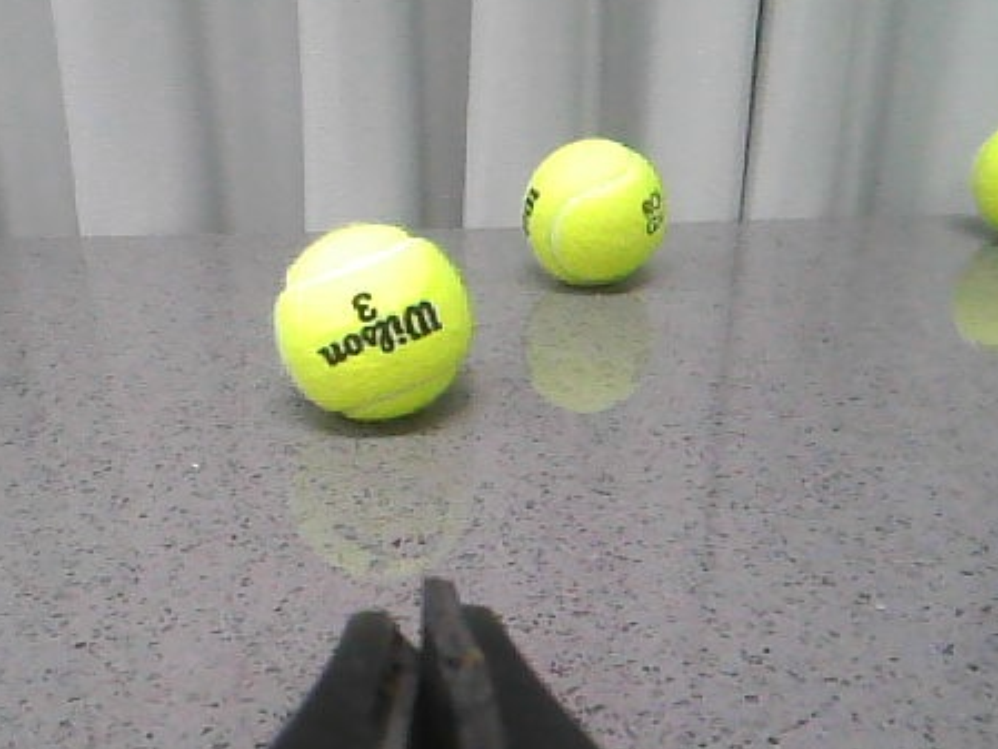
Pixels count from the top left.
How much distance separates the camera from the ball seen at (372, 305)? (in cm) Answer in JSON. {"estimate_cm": 36.7}
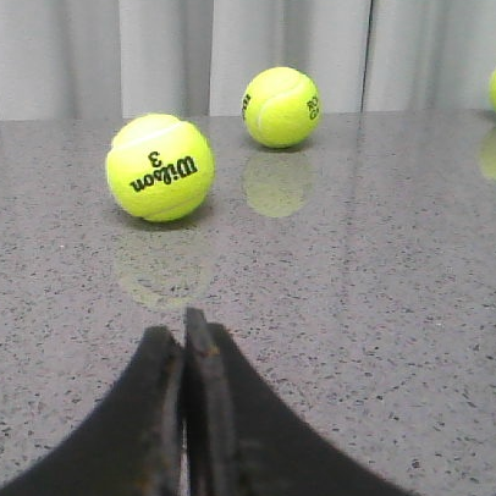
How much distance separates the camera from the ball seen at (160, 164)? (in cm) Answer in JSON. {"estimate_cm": 36.7}
